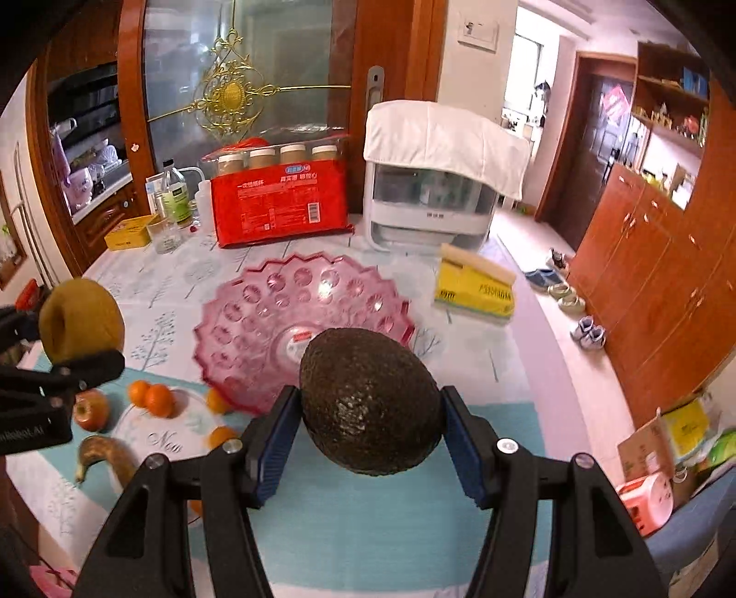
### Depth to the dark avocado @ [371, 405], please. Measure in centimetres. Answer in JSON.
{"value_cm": 8.9}

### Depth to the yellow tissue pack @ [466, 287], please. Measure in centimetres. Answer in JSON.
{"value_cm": 42.4}

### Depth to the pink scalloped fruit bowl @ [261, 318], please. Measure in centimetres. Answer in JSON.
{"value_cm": 39.7}

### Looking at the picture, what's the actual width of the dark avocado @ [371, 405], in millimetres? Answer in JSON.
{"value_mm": 52}

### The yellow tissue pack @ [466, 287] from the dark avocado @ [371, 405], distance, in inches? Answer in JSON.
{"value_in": 14.8}

